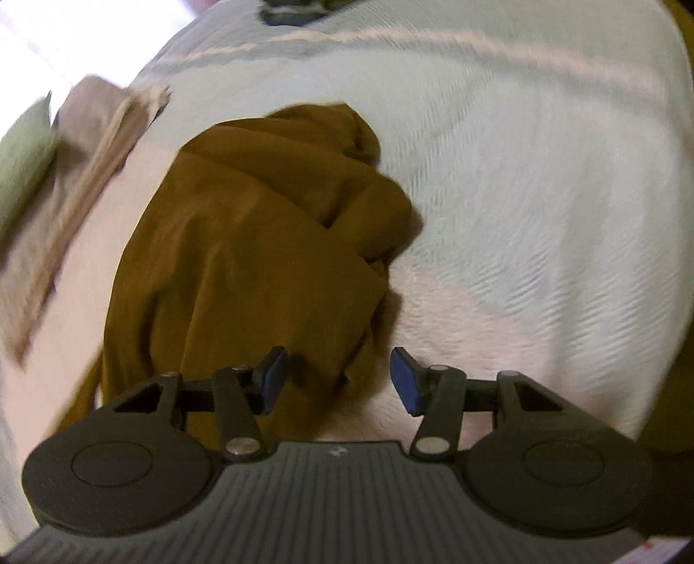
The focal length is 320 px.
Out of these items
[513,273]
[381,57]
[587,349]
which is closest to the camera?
[587,349]

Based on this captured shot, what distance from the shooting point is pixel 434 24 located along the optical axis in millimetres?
308

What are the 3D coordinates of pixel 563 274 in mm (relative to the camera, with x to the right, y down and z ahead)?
(134, -8, 166)

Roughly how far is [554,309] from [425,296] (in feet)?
0.272

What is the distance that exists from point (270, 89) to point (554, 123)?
36.1 cm

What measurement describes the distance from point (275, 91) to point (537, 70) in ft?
1.064

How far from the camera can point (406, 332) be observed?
0.646 feet

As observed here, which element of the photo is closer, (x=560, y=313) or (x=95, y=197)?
(x=560, y=313)

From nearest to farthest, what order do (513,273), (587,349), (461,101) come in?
(587,349), (513,273), (461,101)

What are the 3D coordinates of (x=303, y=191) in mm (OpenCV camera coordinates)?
(-26, -63, 206)

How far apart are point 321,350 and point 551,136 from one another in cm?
23.5

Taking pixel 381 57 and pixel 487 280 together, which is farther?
pixel 381 57

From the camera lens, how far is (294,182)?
0.676 ft

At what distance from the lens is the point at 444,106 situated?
250 millimetres

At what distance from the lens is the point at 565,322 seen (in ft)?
0.514

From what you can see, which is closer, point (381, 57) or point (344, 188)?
point (344, 188)

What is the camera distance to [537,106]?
21.0 centimetres

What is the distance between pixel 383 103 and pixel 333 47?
187 millimetres

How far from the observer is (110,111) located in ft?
1.499

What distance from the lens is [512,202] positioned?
7.72 inches

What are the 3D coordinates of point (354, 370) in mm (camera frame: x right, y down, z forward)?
(5, 45, 173)

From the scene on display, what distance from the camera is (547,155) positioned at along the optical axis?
194 mm

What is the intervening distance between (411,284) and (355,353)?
0.202 ft
